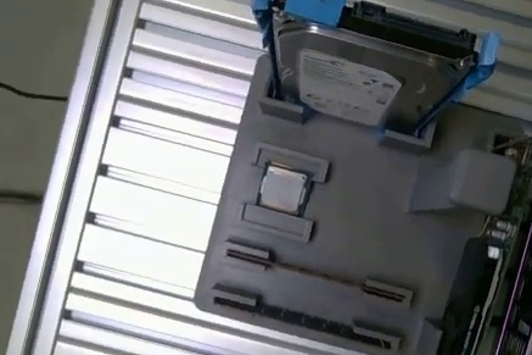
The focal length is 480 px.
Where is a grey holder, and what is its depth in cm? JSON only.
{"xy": [357, 234], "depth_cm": 37.3}
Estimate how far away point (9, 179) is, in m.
1.17
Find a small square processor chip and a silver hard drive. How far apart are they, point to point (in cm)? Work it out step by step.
Small square processor chip: at (280, 189), depth ≈ 36.5 cm
Silver hard drive: at (362, 82), depth ≈ 27.7 cm
Offset across the image ≈ 7.6 cm
Depth offset = 36.5 - 27.7 = 8.8 cm
Total distance = sqrt(offset across the image^2 + depth offset^2) = sqrt(7.6^2 + 8.8^2) = 11.6 cm
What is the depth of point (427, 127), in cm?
33.7
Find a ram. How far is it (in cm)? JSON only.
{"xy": [320, 275], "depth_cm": 37.0}
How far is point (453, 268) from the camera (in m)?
0.37
